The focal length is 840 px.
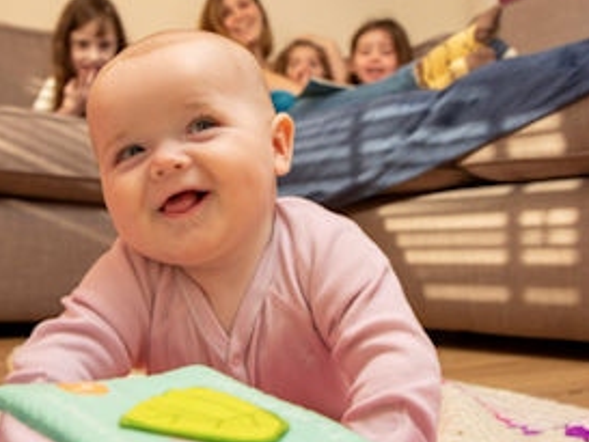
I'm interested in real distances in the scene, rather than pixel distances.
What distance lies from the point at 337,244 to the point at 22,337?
1415 mm

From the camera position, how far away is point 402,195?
5.67 ft

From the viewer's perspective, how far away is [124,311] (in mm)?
664

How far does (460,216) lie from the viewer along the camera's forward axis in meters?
1.58

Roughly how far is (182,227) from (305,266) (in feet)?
0.35

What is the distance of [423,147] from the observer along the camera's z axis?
161cm

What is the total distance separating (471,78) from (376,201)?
0.34 metres

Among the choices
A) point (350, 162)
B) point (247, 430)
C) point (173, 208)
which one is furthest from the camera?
point (350, 162)

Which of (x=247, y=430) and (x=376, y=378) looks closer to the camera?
(x=247, y=430)

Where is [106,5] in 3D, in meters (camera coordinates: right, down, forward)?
(-0.55, -0.64, 2.41)

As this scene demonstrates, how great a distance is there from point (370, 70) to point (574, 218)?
1360mm

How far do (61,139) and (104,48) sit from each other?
590mm

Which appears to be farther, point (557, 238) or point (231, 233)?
point (557, 238)

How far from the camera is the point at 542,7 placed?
7.79 feet

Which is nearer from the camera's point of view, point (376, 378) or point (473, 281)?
point (376, 378)

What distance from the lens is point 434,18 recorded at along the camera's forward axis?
3.90 m

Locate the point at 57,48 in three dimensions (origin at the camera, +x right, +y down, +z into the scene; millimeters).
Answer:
(-684, -498, 2370)

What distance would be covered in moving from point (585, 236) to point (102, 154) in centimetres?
96

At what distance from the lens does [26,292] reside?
1.83m

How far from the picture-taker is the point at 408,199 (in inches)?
67.5

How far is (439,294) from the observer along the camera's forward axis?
5.28ft

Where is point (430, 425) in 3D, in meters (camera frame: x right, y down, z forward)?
(0.08, 0.13, 0.54)

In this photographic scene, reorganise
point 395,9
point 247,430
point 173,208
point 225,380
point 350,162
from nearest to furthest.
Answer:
point 247,430 → point 225,380 → point 173,208 → point 350,162 → point 395,9
